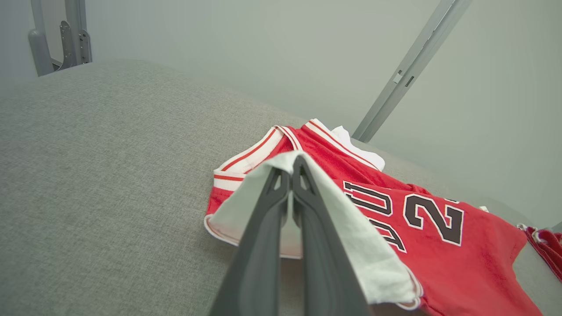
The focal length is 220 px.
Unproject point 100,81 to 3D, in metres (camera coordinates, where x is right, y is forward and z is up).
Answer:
(-0.255, 0.296, 0.099)

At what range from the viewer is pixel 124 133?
0.758 feet

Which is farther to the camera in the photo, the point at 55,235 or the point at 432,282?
the point at 432,282

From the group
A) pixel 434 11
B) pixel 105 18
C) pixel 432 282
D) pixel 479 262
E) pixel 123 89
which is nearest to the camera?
pixel 432 282

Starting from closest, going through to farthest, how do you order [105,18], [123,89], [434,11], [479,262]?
[479,262] < [123,89] < [434,11] < [105,18]

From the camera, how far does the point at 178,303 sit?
141 millimetres

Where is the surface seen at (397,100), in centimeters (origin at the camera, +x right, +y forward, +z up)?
(38.3, 69.6, 16.5)

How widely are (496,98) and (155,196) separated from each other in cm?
94.2

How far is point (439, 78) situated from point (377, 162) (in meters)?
0.499

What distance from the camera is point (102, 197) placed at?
0.172 meters

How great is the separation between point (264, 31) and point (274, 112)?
350 mm

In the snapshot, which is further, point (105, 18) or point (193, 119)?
point (105, 18)

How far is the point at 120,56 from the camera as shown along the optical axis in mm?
709

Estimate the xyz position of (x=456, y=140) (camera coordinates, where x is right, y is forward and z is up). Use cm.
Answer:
(62.6, 74.1, 3.5)

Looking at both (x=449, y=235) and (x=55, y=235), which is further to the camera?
(x=449, y=235)

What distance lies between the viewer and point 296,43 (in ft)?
2.072

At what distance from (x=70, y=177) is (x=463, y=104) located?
93.4cm

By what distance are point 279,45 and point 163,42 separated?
0.372 m

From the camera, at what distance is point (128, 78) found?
325 mm

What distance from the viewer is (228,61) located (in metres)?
0.683

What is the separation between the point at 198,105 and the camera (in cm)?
32.6

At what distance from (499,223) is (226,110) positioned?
0.410 m

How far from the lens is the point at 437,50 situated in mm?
602
